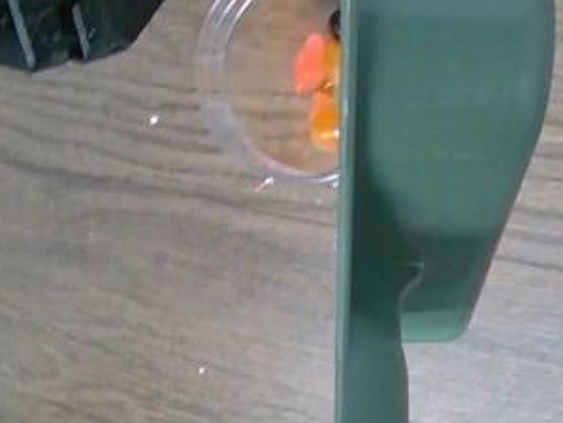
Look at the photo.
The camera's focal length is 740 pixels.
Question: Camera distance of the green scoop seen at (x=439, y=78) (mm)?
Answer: 82

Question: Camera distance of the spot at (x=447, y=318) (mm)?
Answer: 117

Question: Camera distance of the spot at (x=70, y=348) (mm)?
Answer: 423

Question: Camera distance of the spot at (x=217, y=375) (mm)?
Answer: 381

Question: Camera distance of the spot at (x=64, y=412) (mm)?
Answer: 432

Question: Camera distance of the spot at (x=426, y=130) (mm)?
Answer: 85

